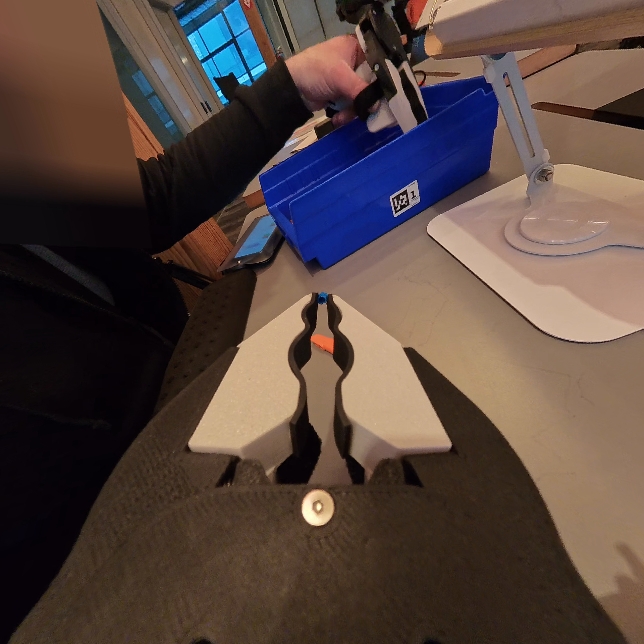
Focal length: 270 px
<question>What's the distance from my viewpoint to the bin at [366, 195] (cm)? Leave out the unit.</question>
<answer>31.9</answer>
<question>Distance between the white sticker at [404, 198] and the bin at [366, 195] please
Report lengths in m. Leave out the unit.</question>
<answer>0.059</answer>
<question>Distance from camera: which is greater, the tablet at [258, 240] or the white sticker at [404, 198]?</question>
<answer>tablet</answer>
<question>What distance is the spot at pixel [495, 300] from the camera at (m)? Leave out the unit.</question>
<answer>0.230</answer>
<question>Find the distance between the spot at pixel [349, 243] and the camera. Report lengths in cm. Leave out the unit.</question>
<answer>35.3</answer>
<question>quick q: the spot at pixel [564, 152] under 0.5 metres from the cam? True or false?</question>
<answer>true</answer>
